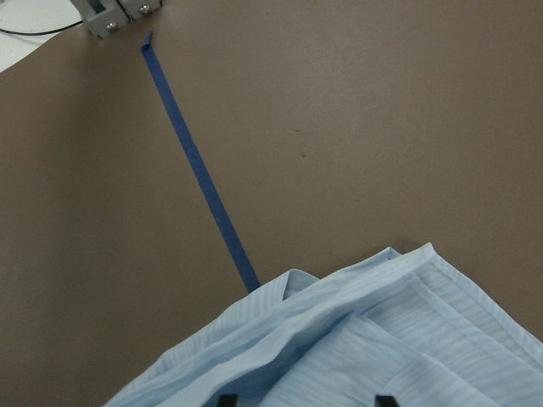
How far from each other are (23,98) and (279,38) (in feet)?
0.774

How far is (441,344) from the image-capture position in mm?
241

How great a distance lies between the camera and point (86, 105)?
33.9cm

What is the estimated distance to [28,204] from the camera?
32.0 centimetres

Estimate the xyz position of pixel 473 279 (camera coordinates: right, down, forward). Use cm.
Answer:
(12.8, 4.9, 25.0)

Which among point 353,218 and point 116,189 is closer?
point 353,218

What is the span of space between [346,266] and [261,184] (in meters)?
0.086

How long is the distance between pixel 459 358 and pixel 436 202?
0.099 meters

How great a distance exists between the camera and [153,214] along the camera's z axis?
0.300 m

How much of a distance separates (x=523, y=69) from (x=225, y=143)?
22.5cm

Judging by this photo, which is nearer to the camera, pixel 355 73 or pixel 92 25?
pixel 355 73

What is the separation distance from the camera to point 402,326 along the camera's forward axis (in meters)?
0.247

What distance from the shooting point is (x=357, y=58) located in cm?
30.7

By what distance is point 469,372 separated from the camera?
23.4 cm

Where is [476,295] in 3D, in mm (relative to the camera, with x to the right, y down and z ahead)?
(127, 58, 245)

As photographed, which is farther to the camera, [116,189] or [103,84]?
[103,84]

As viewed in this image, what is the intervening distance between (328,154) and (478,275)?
0.128 metres

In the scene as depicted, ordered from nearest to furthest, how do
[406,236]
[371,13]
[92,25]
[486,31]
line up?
[406,236] → [486,31] → [371,13] → [92,25]

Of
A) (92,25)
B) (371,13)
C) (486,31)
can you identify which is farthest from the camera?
(92,25)

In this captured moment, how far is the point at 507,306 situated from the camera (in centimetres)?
24.1

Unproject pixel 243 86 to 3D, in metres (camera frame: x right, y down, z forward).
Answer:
(-0.024, -0.094, 0.318)

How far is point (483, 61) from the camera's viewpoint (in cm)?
28.9

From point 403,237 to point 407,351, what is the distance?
0.072 metres
